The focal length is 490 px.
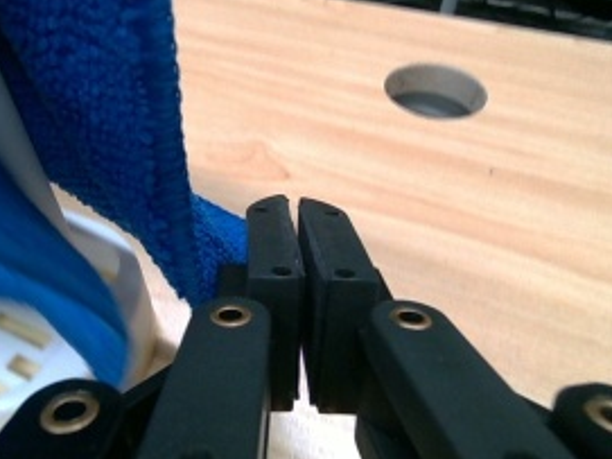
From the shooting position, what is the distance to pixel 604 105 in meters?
0.25

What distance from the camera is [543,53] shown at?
0.933 ft

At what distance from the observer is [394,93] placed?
0.26m

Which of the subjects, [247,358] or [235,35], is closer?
[247,358]

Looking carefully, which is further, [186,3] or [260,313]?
[186,3]

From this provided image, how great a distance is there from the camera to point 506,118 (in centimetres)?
24.3

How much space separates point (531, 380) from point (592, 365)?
0.82 inches

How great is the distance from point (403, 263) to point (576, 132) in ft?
0.39

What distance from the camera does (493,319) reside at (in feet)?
0.55

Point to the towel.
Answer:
(102, 100)

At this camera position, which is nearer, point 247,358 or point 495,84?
point 247,358

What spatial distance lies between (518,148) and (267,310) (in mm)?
186

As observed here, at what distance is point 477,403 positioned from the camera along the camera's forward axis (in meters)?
0.06

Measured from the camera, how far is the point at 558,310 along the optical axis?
0.563ft

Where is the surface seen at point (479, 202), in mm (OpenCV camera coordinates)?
(69, -11, 204)

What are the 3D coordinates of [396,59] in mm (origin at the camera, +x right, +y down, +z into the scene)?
(49, -93, 275)

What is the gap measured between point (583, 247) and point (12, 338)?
0.20m

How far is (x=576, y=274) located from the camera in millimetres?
182
